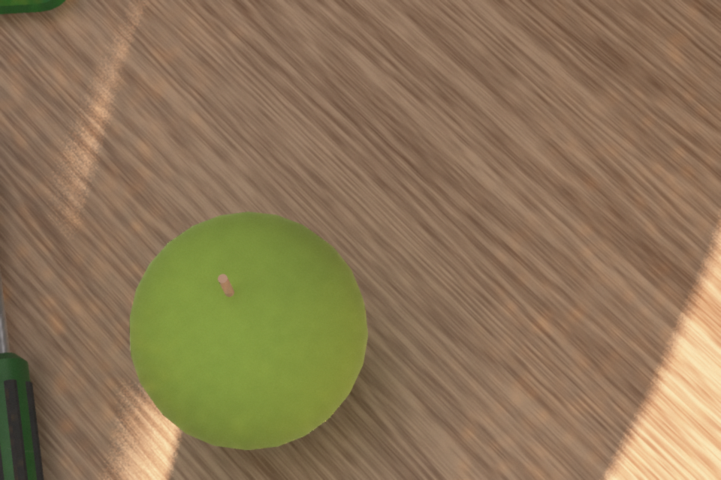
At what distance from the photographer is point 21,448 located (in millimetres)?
453

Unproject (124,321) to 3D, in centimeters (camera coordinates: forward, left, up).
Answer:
(48.0, 7.2, -2.5)

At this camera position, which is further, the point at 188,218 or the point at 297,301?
the point at 188,218

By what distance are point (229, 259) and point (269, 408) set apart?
41mm

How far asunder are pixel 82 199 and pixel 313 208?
0.07m

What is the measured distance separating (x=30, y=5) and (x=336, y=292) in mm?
167

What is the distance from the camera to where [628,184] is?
48.0 centimetres

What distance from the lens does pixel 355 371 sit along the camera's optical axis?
0.43 m

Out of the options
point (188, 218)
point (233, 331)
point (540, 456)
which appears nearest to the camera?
point (233, 331)

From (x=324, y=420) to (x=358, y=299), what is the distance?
1.37 inches

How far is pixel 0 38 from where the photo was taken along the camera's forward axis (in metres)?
0.52

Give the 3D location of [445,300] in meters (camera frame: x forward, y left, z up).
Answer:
(0.472, -0.025, -0.018)

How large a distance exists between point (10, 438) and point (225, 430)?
0.239ft

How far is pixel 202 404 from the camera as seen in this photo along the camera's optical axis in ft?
1.37

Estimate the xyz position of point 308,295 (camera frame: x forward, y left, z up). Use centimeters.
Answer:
(41.7, 1.4, -1.5)

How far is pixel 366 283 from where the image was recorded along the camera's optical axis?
1.564ft

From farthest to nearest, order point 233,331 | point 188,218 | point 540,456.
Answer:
point 188,218 > point 540,456 > point 233,331

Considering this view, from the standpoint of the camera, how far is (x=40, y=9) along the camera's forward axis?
20.55 inches

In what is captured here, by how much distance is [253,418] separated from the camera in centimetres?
41.7

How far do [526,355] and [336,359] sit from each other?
0.07 meters

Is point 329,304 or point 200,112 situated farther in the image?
point 200,112

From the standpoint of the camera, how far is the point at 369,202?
487 millimetres
